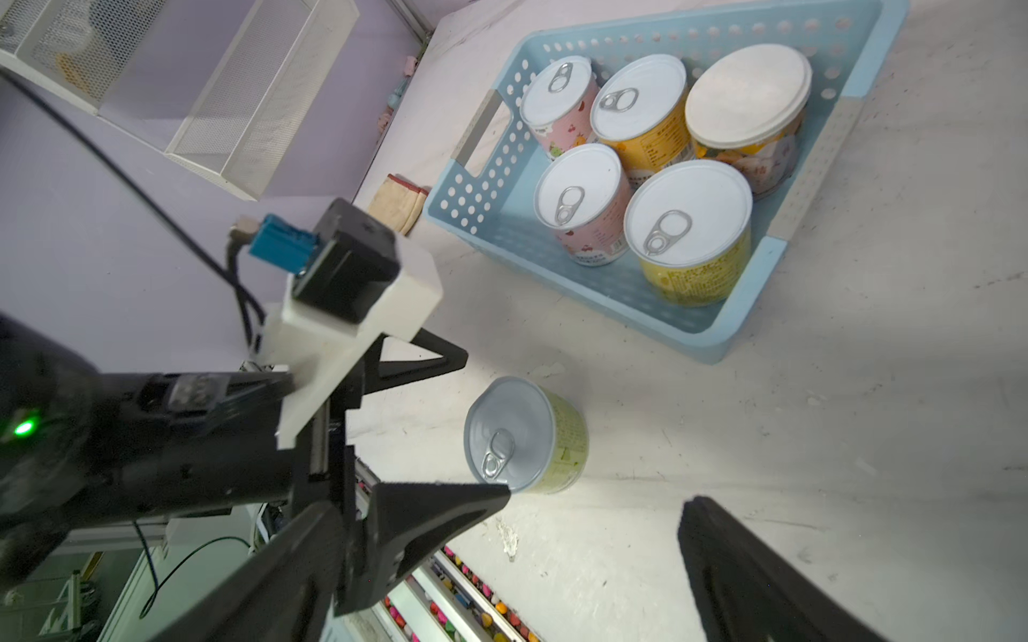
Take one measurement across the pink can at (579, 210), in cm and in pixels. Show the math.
True size ≈ 6.9 cm
Opposite edges: (545, 225), (629, 189)
Size in pixels = √((629 - 545)² + (225 - 189)²) = 91 px
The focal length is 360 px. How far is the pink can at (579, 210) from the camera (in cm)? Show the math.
Depth = focal length · true size / size in pixels = 360 · 6.9 / 91 = 27.3 cm
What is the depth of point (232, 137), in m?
0.57
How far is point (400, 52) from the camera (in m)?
0.76
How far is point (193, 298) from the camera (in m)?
0.60
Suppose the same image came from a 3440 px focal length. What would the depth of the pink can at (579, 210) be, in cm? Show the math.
Depth = focal length · true size / size in pixels = 3440 · 6.9 / 91 = 260.8 cm
